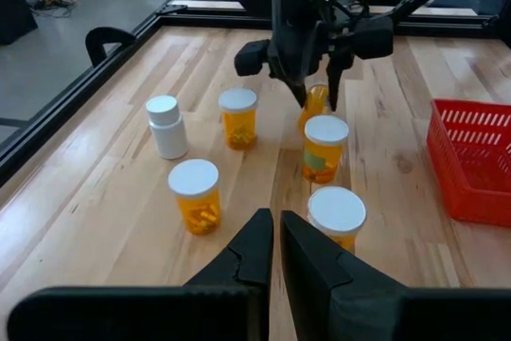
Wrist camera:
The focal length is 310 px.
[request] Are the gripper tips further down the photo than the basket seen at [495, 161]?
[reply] Yes.
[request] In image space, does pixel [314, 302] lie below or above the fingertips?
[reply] Pixel [314, 302] appears below the fingertips in the photo.
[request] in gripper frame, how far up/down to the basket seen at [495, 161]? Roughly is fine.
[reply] You'd move 6 cm down.
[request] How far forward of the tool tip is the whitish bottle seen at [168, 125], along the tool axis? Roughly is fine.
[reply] Roughly 26 cm ahead of the tips.
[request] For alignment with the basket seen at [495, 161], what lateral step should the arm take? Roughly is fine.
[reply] About 29 cm right.
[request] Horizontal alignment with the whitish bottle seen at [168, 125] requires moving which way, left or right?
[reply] left
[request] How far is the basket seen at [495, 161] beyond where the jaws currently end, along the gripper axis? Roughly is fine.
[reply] Approx. 26 cm.
